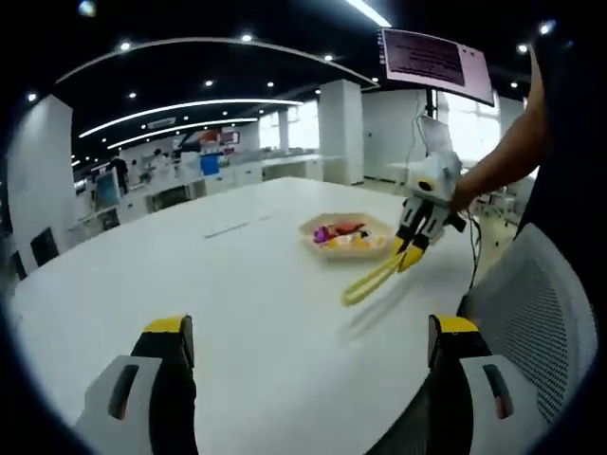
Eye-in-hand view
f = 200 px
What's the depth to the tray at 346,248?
37.9 centimetres.
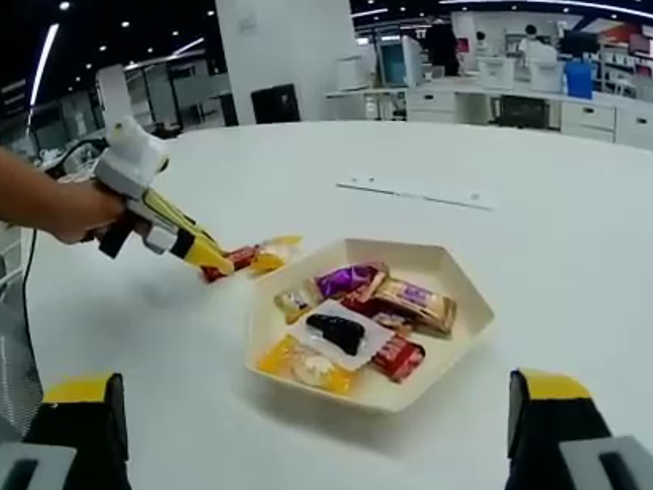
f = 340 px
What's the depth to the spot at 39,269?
51.2 centimetres.
